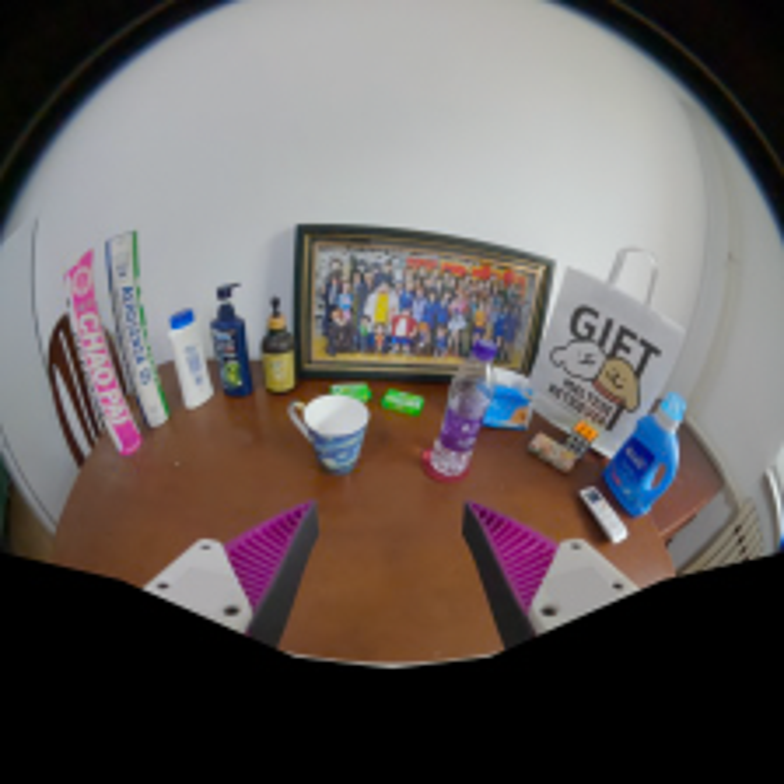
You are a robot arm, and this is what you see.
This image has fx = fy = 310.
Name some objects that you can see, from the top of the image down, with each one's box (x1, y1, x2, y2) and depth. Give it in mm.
- framed group photo: [294, 224, 553, 382], 645 mm
- white gift bag: [532, 248, 682, 455], 526 mm
- dark blue pump bottle: [210, 284, 252, 396], 515 mm
- yellow pump bottle: [262, 298, 294, 392], 565 mm
- white bottle blue cap: [172, 308, 196, 329], 471 mm
- purple plastic water bottle: [430, 340, 497, 476], 400 mm
- blue tissue pack: [483, 371, 532, 430], 617 mm
- green small packet: [329, 385, 371, 402], 643 mm
- green small packet: [382, 388, 424, 416], 628 mm
- blue and white mug: [287, 396, 371, 476], 450 mm
- white remote control: [578, 486, 626, 542], 403 mm

